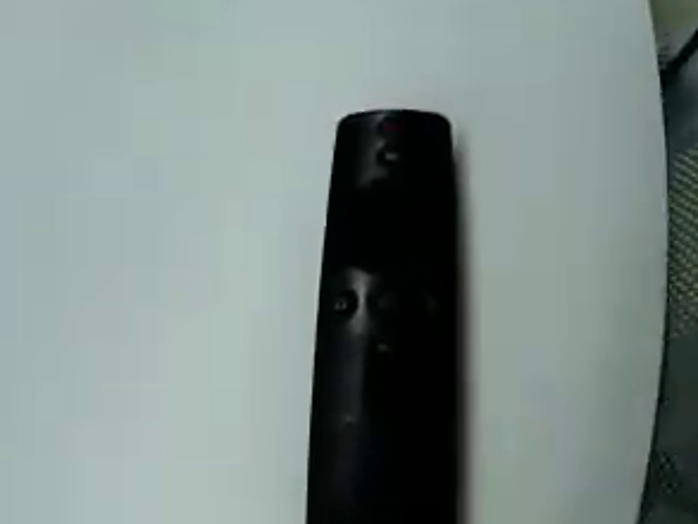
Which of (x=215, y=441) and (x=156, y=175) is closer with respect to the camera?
(x=215, y=441)

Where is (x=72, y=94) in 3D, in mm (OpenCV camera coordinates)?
(-134, -83, 208)

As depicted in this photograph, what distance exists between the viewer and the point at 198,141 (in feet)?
0.594

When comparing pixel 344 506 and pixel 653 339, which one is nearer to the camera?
pixel 344 506

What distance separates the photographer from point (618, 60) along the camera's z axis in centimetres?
17.8

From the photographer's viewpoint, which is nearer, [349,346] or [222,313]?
[349,346]

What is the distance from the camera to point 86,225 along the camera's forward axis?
0.173 metres

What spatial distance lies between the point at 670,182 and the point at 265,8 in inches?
7.46

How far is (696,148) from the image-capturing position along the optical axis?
0.509 ft

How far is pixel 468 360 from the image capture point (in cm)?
13.6

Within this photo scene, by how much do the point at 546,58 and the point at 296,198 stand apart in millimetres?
115

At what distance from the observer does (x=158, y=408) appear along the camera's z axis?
141mm

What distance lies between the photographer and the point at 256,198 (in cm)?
16.7

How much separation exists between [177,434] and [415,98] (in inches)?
5.48

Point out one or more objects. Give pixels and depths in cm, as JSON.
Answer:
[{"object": "white round-edged table", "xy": [32, 287], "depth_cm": 16.6}]

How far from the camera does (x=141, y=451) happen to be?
13.6 cm

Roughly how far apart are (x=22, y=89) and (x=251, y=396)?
21.7cm

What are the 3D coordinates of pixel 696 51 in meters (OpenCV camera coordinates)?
(0.140, -0.092, 0.159)
